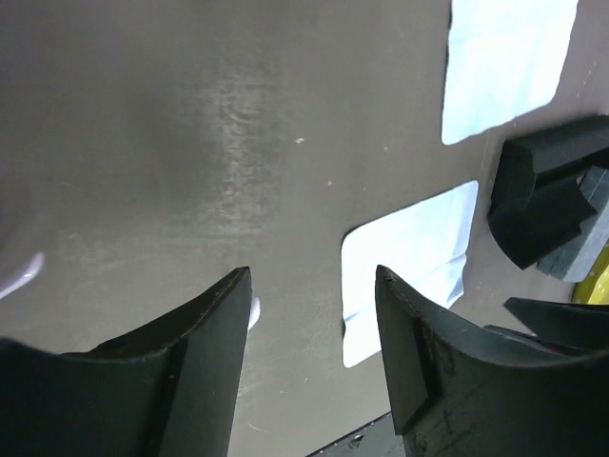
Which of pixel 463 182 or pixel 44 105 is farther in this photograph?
pixel 463 182

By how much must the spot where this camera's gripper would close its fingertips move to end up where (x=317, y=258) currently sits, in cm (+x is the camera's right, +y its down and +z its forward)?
(0.4, 0.0, 8.8)

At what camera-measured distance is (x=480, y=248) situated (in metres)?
0.35

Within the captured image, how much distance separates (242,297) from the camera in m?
0.13

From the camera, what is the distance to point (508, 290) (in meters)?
0.43

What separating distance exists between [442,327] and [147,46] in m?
0.14

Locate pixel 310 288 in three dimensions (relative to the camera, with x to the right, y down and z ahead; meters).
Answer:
(0.001, 0.039, 0.245)

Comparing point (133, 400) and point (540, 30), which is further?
point (540, 30)

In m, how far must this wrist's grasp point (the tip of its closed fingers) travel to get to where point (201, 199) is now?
0.07

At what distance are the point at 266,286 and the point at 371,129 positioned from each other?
4.39 inches

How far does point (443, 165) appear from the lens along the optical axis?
0.27 meters

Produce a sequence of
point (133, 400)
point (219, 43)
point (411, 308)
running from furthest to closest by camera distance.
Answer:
point (219, 43) → point (411, 308) → point (133, 400)

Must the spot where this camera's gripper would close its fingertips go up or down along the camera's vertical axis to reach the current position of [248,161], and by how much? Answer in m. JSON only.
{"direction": "up", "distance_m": 0.052}

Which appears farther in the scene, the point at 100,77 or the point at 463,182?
the point at 463,182

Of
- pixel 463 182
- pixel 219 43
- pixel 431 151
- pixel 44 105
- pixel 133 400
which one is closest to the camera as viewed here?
pixel 133 400

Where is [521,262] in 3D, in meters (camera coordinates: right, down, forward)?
(0.186, 0.029, 0.323)

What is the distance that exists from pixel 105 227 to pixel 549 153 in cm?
31.2

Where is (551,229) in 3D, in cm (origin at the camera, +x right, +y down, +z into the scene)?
(23.0, 0.1, 35.0)

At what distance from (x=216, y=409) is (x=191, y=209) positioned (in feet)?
0.34

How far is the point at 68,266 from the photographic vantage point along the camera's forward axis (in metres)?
0.16

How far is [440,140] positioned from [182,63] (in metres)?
0.18

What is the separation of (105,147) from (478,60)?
0.748 ft

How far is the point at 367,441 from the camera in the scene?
38.7 centimetres

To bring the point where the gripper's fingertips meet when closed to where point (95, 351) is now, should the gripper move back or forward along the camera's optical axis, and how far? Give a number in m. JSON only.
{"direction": "back", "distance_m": 0.079}

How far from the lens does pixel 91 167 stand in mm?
146

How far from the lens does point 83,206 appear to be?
0.15 meters

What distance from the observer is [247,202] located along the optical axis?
0.19 metres
